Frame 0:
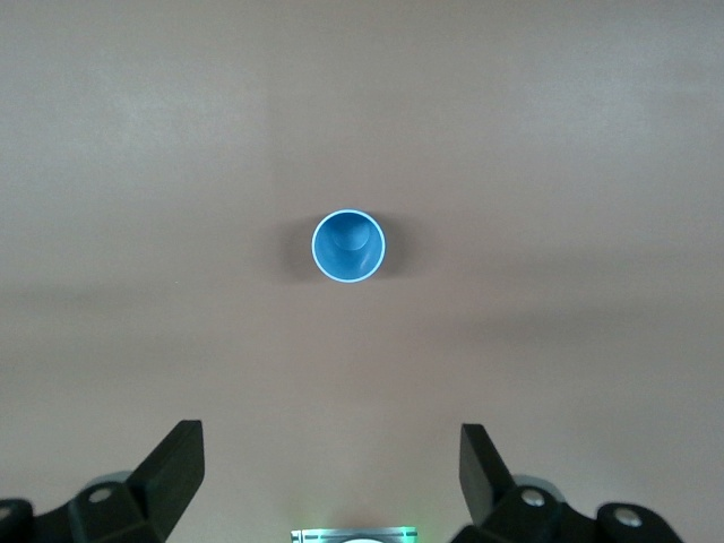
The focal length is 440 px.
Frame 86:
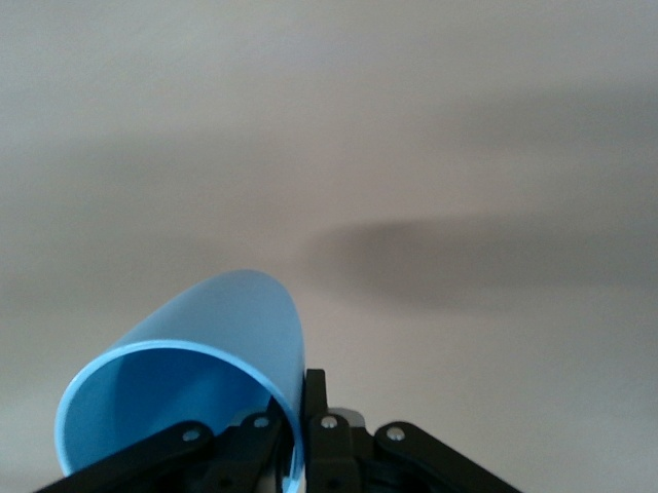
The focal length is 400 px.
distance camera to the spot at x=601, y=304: 29.4 cm
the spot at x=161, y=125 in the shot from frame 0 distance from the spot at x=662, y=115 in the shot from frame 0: 61.9 cm
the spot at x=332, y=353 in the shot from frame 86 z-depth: 35.6 cm
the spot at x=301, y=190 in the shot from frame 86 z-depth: 29.1 cm
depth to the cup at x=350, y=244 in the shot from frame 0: 57.1 cm
